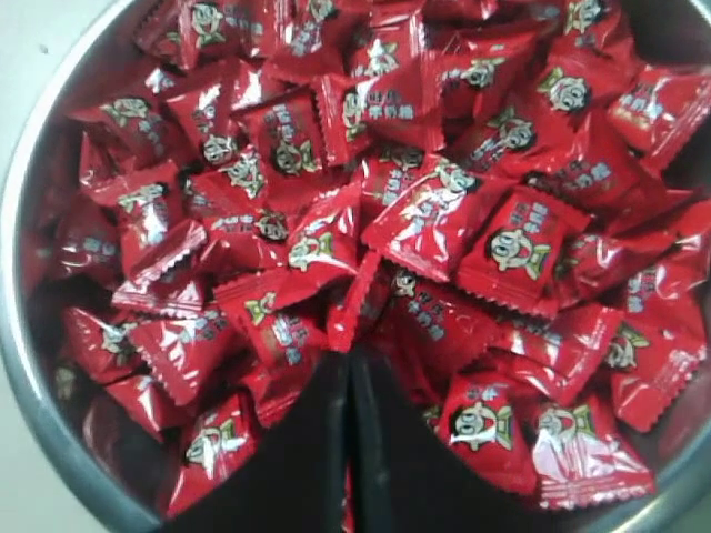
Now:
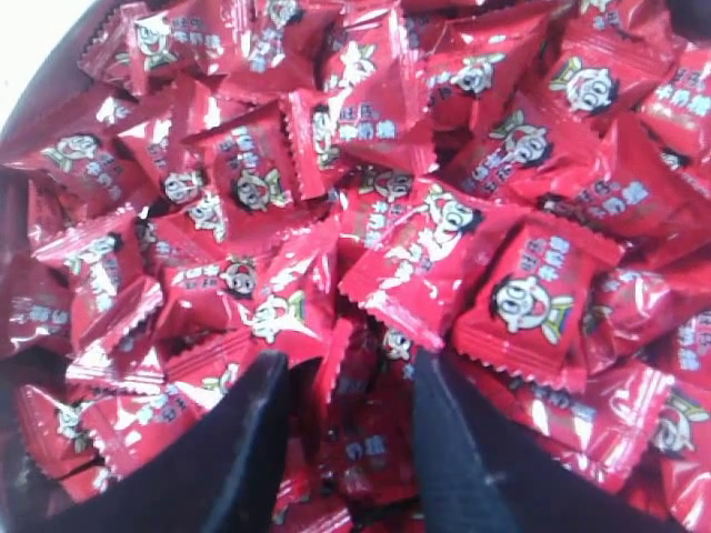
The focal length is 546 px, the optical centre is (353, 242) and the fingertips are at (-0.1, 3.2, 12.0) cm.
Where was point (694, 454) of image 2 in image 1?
[637, 370]
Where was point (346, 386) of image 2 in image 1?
[367, 311]
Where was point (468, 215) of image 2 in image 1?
[471, 180]
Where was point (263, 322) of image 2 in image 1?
[298, 256]
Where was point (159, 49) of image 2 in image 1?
[211, 30]
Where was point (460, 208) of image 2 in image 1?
[464, 174]
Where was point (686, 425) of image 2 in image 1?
[631, 349]
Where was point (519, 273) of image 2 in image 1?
[509, 227]
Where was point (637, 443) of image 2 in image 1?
[592, 361]
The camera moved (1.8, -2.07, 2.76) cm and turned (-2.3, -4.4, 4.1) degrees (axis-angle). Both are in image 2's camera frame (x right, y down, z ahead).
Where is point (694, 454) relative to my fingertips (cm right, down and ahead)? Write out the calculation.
In image 1: (637, 370)
Lens distortion: small
Corrected for the turn = (637, 370) rotated by (2.3, 4.4, -4.1) degrees = (698, 329)
Parallax in y = 329 - 454 = -125 px
Pixels from centre = 329 - 242 = 87 px
Depth = (focal length · move down - pixels from centre · move ahead) / parallax = (546 · (-2.07) - 87 · 2.76) / (-125) = (-1130.22 - 240.12) / (-125) = -1370.34 / (-125) = 11.0 cm
Right of the camera = (x - centre x) · depth / focal length = (694 - 353) · 11.0 / 546 = 6.9 cm
Down from the camera = (y - centre y) · depth / focal length = (454 - 242) · 11.0 / 546 = 4.3 cm
Offset = (right, down, depth) - fingertips = (6.9, 4.3, 11.0) - (-0.1, 3.2, 12.0) = (7.0, 1.1, -1.0) cm
Between the fingers? no
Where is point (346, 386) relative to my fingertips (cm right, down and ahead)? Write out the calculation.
In image 1: (367, 311)
Lens distortion: small
Corrected for the turn = (367, 311) rotated by (2.3, 4.4, -4.1) degrees = (413, 286)
Parallax in y = 286 - 386 = -100 px
Pixels from centre = 286 - 242 = 44 px
Depth = (focal length · move down - pixels from centre · move ahead) / parallax = (546 · (-2.07) - 44 · 2.76) / (-100) = (-1130.22 - 121.44) / (-100) = -1251.66 / (-100) = 12.5 cm
Right of the camera = (x - centre x) · depth / focal length = (346 - 353) · 12.5 / 546 = -0.2 cm
Down from the camera = (y - centre y) · depth / focal length = (386 - 242) · 12.5 / 546 = 3.3 cm
Offset = (right, down, depth) - fingertips = (-0.2, 3.3, 12.5) - (-0.1, 3.2, 12.0) = (-0.1, 0.1, 0.5) cm
Between the fingers? yes
